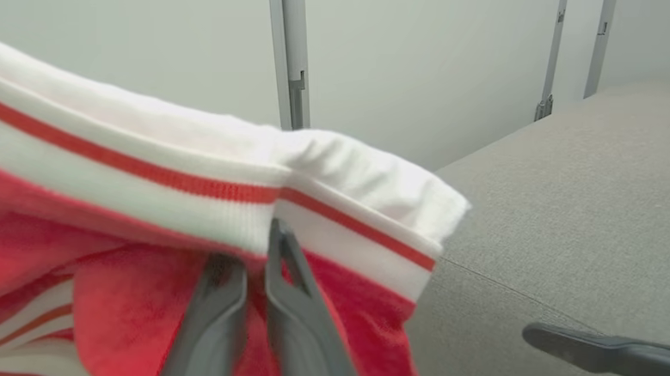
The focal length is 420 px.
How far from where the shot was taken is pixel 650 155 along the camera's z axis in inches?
27.06

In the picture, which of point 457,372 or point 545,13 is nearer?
point 457,372

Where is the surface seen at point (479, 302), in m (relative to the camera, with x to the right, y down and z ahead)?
(0.156, 0.127, 0.493)

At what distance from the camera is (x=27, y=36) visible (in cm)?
44.1

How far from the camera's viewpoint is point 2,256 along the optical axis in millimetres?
91

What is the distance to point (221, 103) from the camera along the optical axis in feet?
2.164

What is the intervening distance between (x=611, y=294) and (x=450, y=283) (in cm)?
15.2

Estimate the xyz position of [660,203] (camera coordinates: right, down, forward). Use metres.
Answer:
(0.384, 0.020, 0.561)

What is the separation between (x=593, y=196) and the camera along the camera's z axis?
59.1cm

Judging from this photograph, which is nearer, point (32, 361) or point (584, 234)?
point (32, 361)

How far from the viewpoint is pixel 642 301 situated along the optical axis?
16.96 inches

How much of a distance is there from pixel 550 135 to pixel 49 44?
2.613ft

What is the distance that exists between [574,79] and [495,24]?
0.452 meters

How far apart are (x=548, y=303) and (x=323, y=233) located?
1.389ft

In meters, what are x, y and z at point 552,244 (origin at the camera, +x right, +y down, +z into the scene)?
(0.238, 0.063, 0.510)

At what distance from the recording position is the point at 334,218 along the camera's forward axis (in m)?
0.102

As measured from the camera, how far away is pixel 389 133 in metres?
1.006

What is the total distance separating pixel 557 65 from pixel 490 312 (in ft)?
4.151

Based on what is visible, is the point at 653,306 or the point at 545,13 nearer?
the point at 653,306

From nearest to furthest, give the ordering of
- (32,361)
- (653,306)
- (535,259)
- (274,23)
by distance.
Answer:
(32,361) < (653,306) < (535,259) < (274,23)

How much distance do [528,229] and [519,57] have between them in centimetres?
95.0

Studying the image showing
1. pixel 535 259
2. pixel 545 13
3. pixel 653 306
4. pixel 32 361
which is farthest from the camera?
pixel 545 13

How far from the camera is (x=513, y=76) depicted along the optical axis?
52.63 inches
